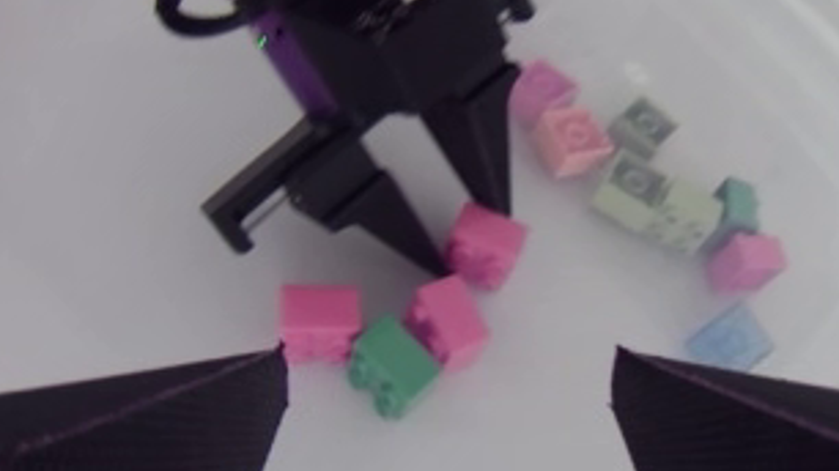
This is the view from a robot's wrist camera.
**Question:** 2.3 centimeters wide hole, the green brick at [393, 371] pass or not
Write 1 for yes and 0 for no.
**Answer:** 0

